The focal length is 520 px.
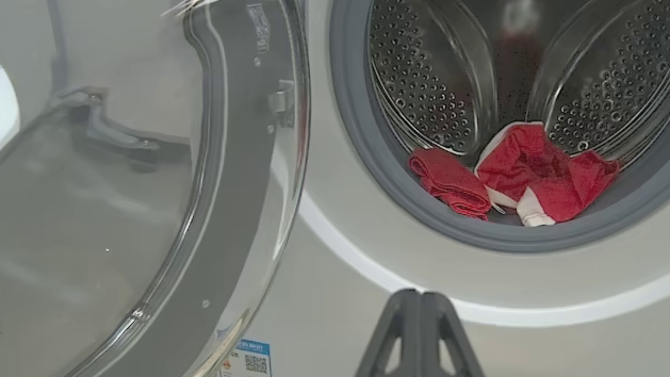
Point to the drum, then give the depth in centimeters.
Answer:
(534, 5), 63.6 centimeters

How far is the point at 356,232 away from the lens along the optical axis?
20.23 inches

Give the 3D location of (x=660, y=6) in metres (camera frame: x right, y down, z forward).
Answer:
(0.386, -0.219, 0.573)

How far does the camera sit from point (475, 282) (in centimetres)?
50.0

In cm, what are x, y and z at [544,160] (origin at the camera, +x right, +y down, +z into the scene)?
(21.6, -2.9, 51.2)

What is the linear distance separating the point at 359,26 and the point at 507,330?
318mm

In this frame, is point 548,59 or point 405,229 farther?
point 548,59

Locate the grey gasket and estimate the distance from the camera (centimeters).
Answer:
(354, 113), 46.4 centimeters

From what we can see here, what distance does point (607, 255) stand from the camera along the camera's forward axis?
44.7 cm

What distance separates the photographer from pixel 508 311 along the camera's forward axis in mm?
498

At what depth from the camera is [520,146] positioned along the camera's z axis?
519 mm

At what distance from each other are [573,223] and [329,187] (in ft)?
0.75

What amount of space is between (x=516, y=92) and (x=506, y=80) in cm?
2.2

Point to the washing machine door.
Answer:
(66, 220)

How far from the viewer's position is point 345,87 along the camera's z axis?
0.46 m

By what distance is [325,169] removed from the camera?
0.49 meters

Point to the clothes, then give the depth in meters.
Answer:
(534, 182), 0.499 meters

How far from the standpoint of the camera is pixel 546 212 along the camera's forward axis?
0.47 m

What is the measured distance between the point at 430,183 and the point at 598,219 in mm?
158

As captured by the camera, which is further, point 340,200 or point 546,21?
point 546,21

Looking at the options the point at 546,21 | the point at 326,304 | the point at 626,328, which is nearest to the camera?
the point at 626,328
